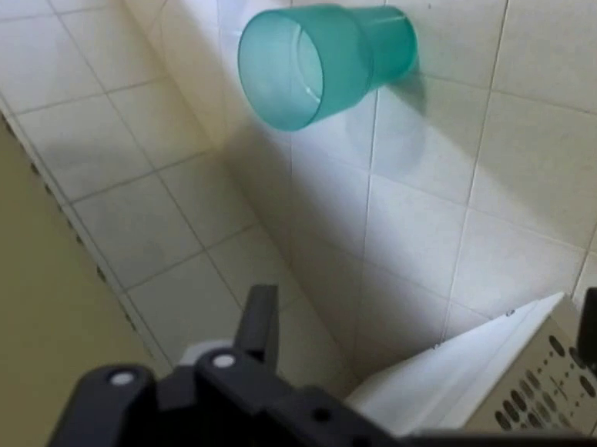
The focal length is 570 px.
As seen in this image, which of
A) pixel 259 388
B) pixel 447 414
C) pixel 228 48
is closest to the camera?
pixel 259 388

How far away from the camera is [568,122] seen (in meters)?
0.43

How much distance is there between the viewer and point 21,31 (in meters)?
0.64

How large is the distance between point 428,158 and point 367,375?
0.31 metres

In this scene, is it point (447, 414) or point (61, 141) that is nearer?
point (447, 414)

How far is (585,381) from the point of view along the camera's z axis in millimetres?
414

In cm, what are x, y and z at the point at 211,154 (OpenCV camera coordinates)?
(-10.9, -8.7, 72.2)

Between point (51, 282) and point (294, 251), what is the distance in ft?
1.52

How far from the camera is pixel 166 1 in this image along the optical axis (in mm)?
690

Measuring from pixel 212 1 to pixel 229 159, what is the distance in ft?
0.61

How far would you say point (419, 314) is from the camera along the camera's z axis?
60.3cm

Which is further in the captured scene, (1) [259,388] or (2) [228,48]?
(2) [228,48]

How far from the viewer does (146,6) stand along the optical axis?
72.0cm

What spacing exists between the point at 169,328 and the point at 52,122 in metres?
0.25

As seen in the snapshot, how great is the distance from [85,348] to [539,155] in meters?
0.37

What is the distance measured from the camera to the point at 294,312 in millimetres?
698

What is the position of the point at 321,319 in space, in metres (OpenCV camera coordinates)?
(0.030, 0.124, 0.717)

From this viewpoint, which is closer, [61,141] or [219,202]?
[61,141]

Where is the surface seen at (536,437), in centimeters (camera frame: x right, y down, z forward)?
(4.0, 3.6, 9.3)

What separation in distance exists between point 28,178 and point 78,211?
0.35 metres

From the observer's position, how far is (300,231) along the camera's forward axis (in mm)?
684

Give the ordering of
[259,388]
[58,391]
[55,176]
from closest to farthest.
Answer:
[259,388]
[58,391]
[55,176]

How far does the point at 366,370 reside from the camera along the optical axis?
697 millimetres
